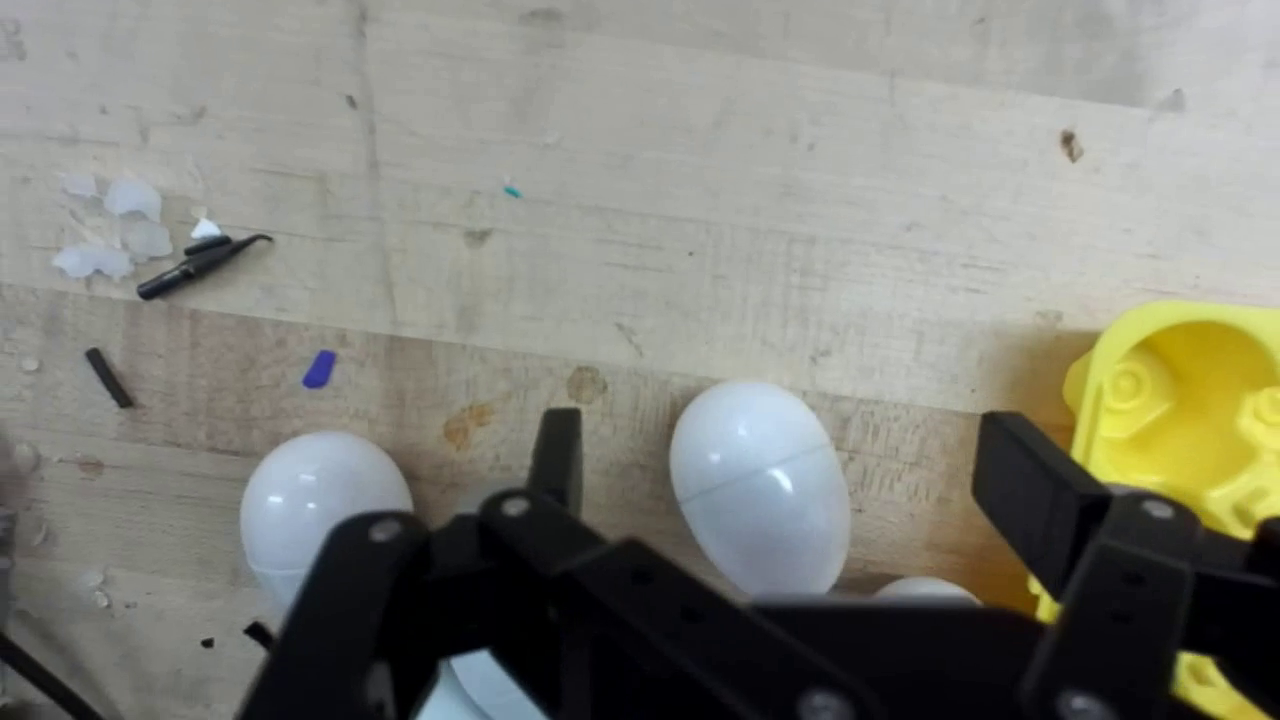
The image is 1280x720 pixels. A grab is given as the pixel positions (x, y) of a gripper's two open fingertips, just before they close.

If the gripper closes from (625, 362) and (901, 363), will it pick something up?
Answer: No

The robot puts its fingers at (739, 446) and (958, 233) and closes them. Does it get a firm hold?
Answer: No

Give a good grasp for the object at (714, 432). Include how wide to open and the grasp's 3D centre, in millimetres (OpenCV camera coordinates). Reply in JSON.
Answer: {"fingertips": [[645, 500], [867, 438]], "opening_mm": 69, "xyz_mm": [33, 32, 219]}

